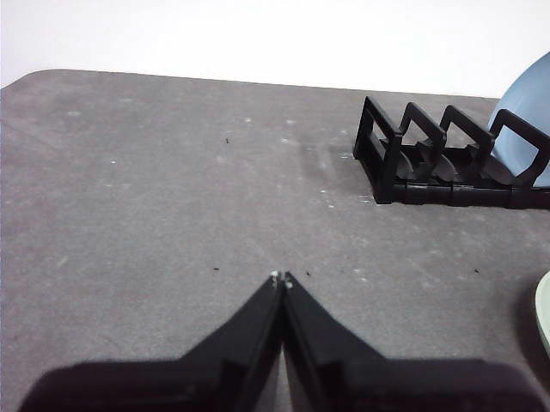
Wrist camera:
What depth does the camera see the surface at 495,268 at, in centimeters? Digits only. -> 33.8
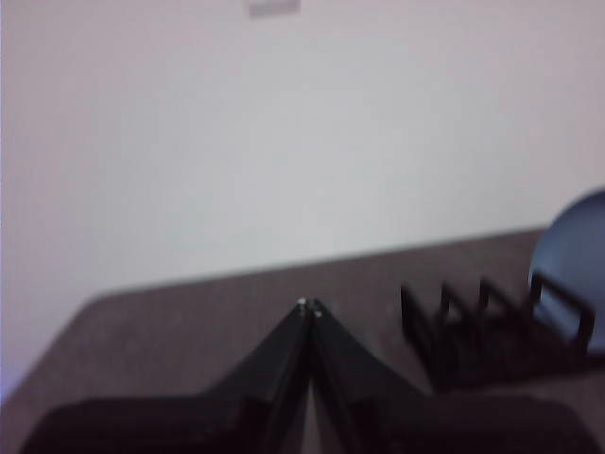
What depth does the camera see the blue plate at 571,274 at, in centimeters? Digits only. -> 53.6
